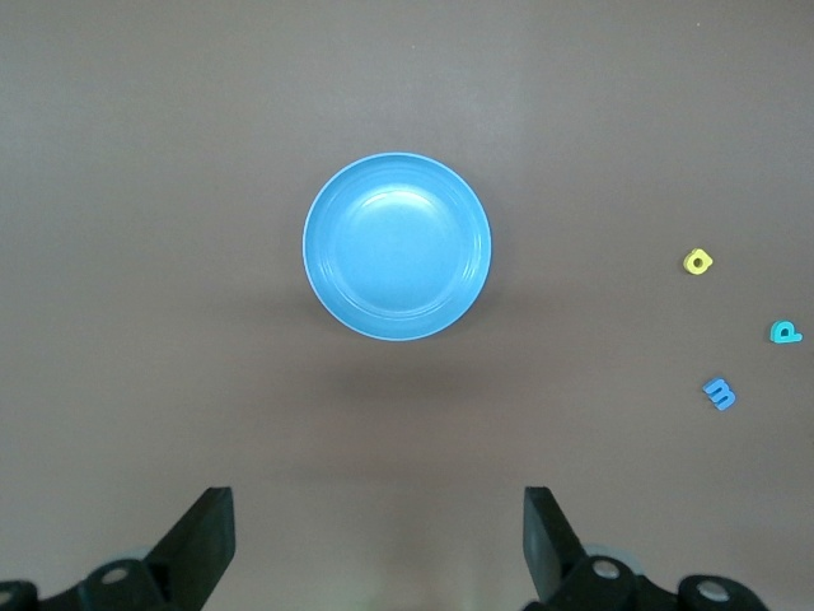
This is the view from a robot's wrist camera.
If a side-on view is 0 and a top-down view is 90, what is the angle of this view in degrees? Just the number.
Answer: 77
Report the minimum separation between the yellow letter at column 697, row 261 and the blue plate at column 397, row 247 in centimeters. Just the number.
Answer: 22
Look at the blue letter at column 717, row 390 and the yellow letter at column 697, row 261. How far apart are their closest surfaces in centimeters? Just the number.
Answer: 13
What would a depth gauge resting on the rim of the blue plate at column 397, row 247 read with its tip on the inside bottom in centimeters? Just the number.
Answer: 2
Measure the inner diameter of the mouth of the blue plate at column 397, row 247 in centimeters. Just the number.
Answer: 18
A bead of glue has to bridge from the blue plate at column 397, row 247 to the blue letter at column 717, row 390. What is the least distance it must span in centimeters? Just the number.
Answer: 30
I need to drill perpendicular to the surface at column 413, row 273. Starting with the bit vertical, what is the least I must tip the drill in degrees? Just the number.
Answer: 3
